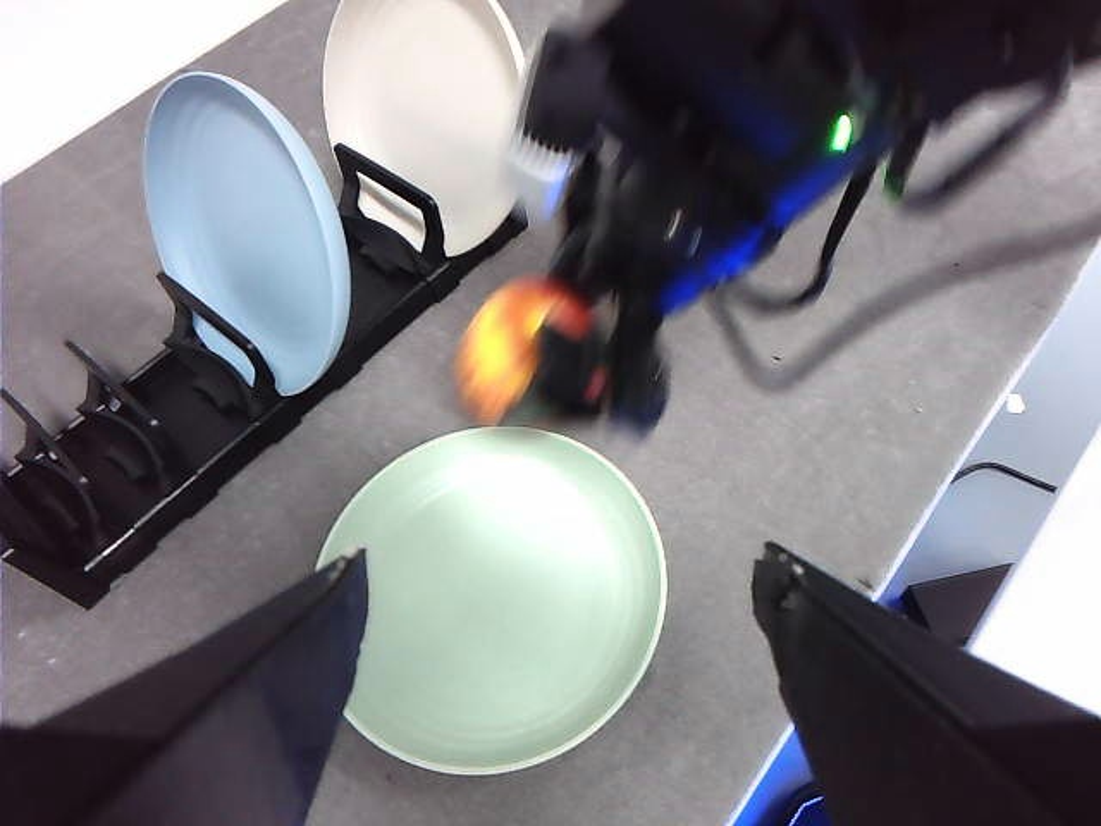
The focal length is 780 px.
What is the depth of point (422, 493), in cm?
49.0
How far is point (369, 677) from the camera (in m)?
0.443
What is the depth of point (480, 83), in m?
0.548
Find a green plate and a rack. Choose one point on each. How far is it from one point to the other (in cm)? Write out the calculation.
Green plate: pixel (498, 596), depth ≈ 46.0 cm
Rack: pixel (190, 429), depth ≈ 53.4 cm
Gap across the image ≈ 23.6 cm
Depth gap = 53.4 − 46.0 = 7.4 cm
Straight-line distance = √(gap across the image² + depth gap²) = √(23.6² + 7.4²) = 24.7 cm
